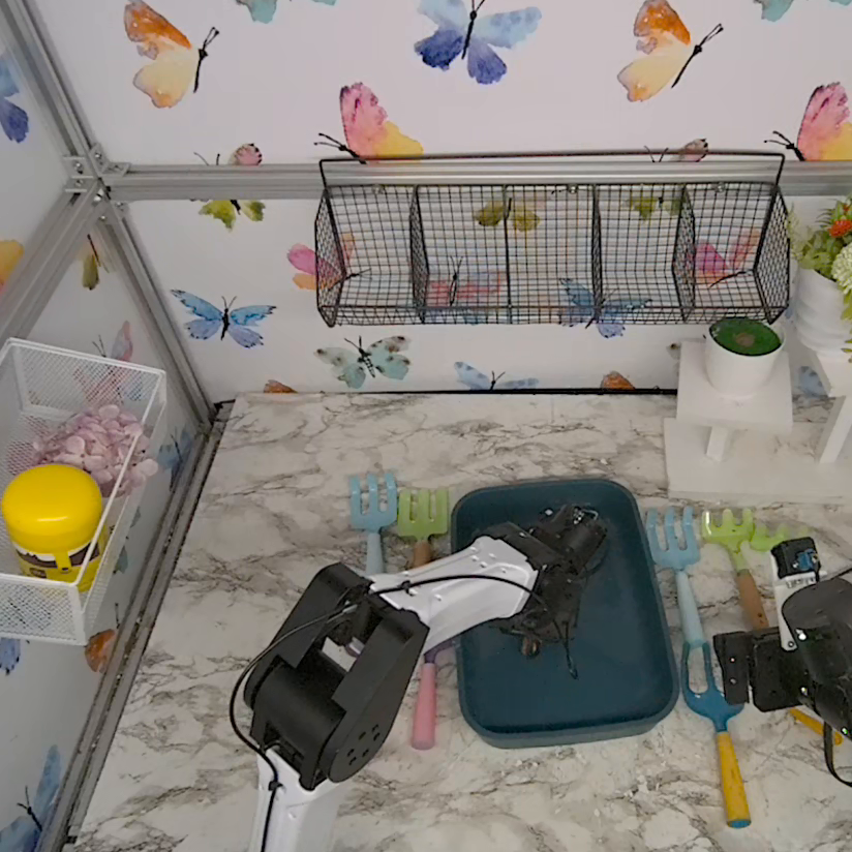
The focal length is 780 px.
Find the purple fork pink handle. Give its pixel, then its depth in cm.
(423, 704), 91.2 cm
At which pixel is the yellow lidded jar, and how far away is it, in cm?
(54, 511), 63.8 cm
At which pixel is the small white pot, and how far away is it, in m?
(740, 356), 0.963 m
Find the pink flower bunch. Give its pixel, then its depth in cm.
(110, 444), 70.5 cm
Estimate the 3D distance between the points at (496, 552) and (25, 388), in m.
0.518
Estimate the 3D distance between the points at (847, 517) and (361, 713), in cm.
81.2
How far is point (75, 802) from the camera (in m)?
0.905
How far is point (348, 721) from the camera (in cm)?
51.9
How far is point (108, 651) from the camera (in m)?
1.018
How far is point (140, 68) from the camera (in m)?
0.873
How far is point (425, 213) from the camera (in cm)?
96.8
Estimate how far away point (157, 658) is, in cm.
96.7
